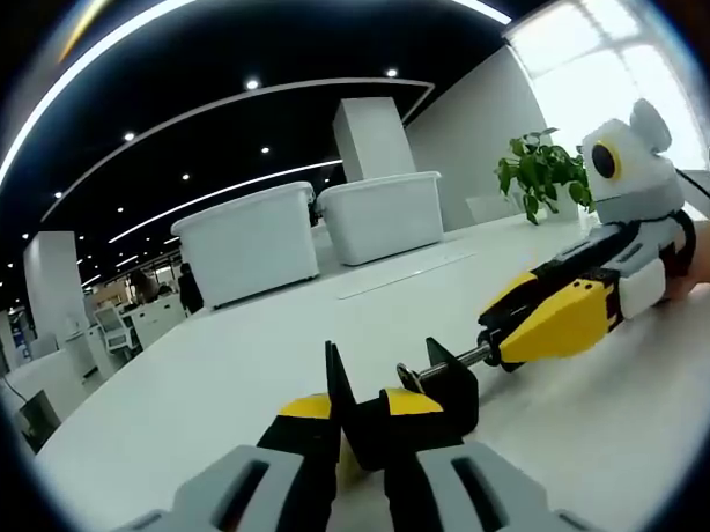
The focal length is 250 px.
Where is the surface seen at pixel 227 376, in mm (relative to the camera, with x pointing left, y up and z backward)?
(131, -111, -206)

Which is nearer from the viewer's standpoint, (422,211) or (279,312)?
(279,312)

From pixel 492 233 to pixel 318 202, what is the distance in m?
0.59

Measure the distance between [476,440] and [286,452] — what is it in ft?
0.28

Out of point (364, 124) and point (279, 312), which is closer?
point (279, 312)

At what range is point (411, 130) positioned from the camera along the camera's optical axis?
3.88 meters

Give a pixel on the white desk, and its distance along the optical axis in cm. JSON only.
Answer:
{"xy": [214, 385], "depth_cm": 19.0}

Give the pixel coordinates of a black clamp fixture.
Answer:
(382, 421)

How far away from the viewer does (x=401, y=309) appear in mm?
290

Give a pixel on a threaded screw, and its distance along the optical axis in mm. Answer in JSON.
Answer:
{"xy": [451, 364], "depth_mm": 93}

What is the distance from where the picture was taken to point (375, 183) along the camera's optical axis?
69.4 centimetres

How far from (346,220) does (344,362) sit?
549mm

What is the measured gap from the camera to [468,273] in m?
0.36

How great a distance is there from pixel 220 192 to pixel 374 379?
4.98m

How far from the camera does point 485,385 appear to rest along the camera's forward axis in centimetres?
11.8

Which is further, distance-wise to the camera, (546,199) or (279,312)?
(546,199)

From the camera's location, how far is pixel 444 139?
124.64 inches

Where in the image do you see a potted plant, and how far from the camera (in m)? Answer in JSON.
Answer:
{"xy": [544, 170], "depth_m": 0.555}

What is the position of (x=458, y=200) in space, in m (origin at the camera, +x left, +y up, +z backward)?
(-1.532, 0.981, -3.323)

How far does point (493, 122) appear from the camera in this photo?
7.262 feet

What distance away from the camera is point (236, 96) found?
2040mm
